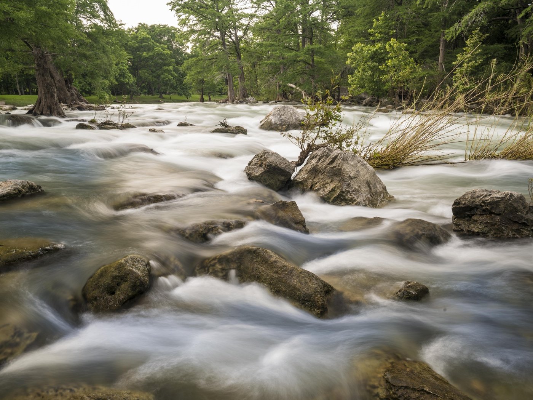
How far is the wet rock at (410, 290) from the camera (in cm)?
313.3
